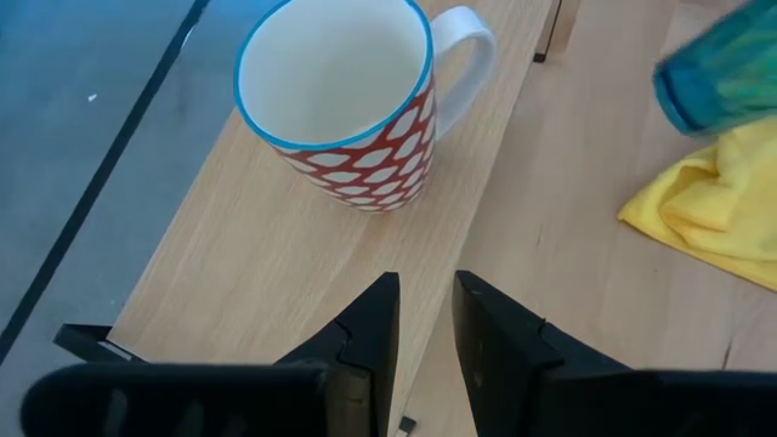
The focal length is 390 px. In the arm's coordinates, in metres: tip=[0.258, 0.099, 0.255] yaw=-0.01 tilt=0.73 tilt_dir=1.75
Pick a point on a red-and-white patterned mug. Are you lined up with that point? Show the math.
Red-and-white patterned mug: at (338, 56)
Spot straight below the gripper: (456, 348)
Error right in the picture ~ -0.039 m
Error up in the picture ~ 0.115 m
Picture right, in the arm's axes = (cos(yaw), sin(yaw)) = (cos(-0.01), sin(-0.01)) = (1.000, -0.010)
Picture up, in the arm's axes = (-sin(yaw), cos(yaw)) = (0.010, 1.000)
Move = error right * picture right + error up * picture up = -0.039 * (1.000, -0.010) + 0.115 * (0.010, 1.000) = (-0.038, 0.115) m
Goal = tip + move = (0.258, 0.099) + (-0.038, 0.115) = (0.220, 0.214) m
Distance to move = sqrt((-0.038)**2 + 0.115**2) = 0.121 m
Lined up (within 0.02 m)? 0.121 >= 0.02, so no
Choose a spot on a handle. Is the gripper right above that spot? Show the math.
Handle: at (457, 26)
Spot straight below the gripper: (456, 348)
Error right in the picture ~ 0.015 m
Error up in the picture ~ 0.117 m
Picture right, in the arm's axes = (cos(yaw), sin(yaw)) = (cos(-0.01), sin(-0.01)) = (1.000, -0.010)
Picture up, in the arm's axes = (-sin(yaw), cos(yaw)) = (0.010, 1.000)
Move = error right * picture right + error up * picture up = 0.015 * (1.000, -0.010) + 0.117 * (0.010, 1.000) = (0.016, 0.117) m
Goal = tip + move = (0.258, 0.099) + (0.016, 0.117) = (0.274, 0.216) m
Distance to move = sqrt(0.016**2 + 0.117**2) = 0.118 m
Lined up (within 0.02 m)? 0.118 >= 0.02, so no
